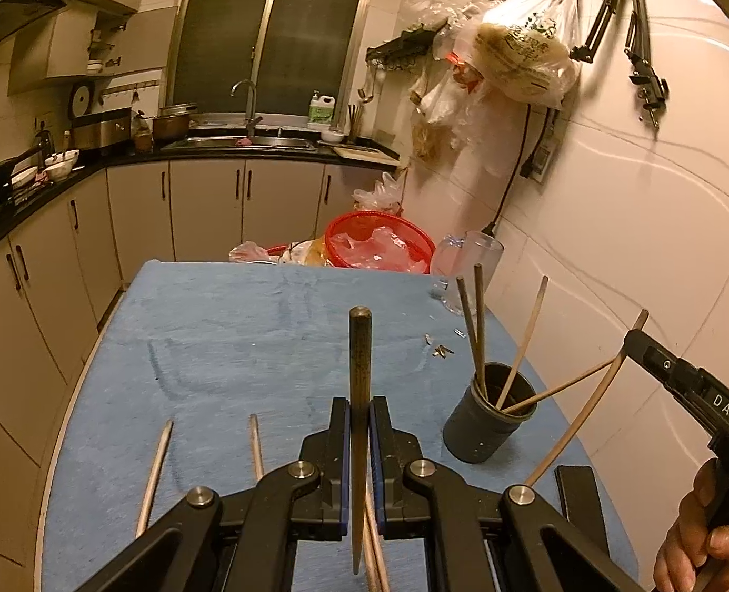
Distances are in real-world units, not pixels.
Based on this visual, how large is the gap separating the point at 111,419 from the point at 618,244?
0.80 meters

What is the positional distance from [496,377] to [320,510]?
0.34 metres

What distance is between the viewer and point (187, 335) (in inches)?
15.88

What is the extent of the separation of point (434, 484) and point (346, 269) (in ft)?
1.94

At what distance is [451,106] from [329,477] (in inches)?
41.76

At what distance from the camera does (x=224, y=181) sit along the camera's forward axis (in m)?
1.31

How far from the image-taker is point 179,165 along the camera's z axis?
47.33 inches

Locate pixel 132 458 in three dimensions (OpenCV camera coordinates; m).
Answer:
(-0.240, 0.163, 0.238)

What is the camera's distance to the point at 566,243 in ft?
1.86

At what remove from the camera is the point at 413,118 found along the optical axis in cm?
120.9

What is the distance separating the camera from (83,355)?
99.6cm

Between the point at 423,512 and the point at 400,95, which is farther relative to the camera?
the point at 400,95

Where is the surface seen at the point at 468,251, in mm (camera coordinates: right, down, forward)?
(185, -82, 551)

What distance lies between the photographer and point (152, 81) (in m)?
1.28

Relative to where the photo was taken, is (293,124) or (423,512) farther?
(293,124)

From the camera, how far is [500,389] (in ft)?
1.18

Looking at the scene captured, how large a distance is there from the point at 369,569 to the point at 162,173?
1581 mm

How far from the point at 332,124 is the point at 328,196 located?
26.22 inches

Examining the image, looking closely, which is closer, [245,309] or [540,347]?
[245,309]

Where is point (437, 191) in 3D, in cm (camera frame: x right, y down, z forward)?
(26.0, -37.9, 109.8)

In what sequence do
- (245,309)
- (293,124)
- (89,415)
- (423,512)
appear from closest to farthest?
1. (423,512)
2. (89,415)
3. (245,309)
4. (293,124)

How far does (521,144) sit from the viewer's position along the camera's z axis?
2.143ft

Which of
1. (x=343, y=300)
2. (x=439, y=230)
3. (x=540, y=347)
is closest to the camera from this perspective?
(x=343, y=300)
